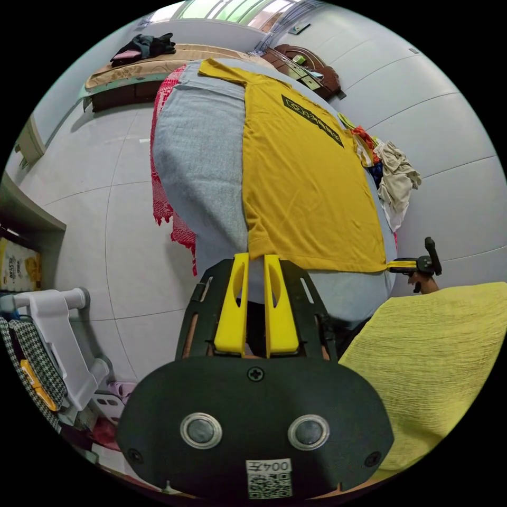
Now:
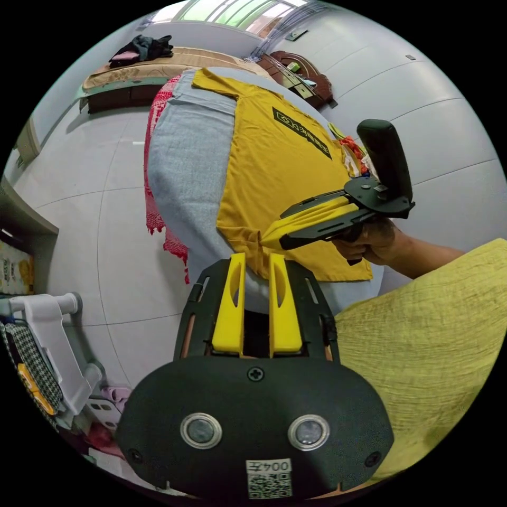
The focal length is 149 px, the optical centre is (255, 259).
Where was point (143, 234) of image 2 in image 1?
[152, 227]
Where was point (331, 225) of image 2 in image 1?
moved
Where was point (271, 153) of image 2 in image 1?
[283, 137]
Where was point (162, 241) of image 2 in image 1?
[170, 231]
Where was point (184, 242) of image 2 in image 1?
[191, 227]
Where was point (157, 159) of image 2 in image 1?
[164, 138]
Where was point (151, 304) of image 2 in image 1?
[159, 298]
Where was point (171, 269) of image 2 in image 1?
[180, 263]
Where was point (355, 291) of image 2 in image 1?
[372, 284]
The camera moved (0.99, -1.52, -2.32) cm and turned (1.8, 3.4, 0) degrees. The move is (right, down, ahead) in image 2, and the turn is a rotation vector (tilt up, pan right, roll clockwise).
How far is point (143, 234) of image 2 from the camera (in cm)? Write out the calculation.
In image 1: (152, 227)
Lens distortion: too large to triangulate
Depth by eye ≈ 77.7 cm
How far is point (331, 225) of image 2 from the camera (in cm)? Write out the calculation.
In image 1: it moved, so can't triangulate
Depth by eye ≈ 12.2 cm
